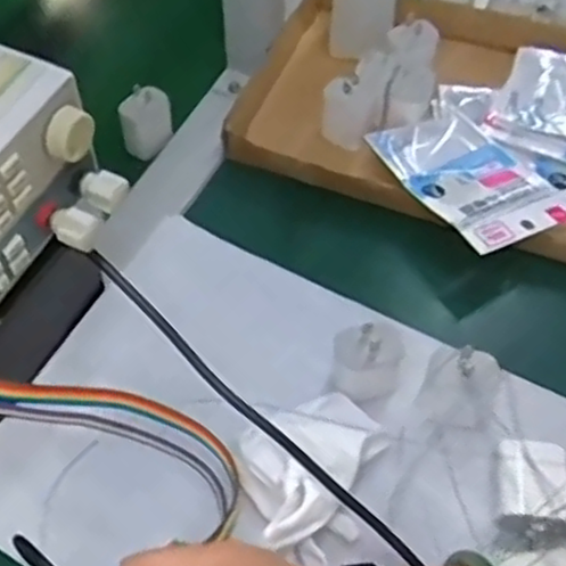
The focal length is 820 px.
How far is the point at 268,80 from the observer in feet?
2.234

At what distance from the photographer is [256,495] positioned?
0.501 meters

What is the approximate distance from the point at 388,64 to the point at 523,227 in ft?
0.550

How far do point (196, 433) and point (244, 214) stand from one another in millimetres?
256

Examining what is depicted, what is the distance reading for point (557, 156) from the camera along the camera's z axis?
0.649 m

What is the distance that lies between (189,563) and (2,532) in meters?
0.158

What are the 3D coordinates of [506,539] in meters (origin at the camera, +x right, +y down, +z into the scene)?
(0.128, 0.149, 0.498)

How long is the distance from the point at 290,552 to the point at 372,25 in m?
0.445

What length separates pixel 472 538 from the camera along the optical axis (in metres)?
0.512

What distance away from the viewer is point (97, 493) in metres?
0.491

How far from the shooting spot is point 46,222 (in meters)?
0.461

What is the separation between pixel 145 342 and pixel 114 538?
5.34 inches

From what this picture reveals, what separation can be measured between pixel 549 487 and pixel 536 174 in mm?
254

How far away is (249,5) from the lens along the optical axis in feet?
2.156

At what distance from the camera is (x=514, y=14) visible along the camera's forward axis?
2.345 ft

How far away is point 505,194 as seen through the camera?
61.2 cm

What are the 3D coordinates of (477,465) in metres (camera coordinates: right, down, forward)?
(0.118, 0.111, 0.519)

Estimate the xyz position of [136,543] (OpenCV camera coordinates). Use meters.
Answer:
(-0.089, 0.156, 0.491)
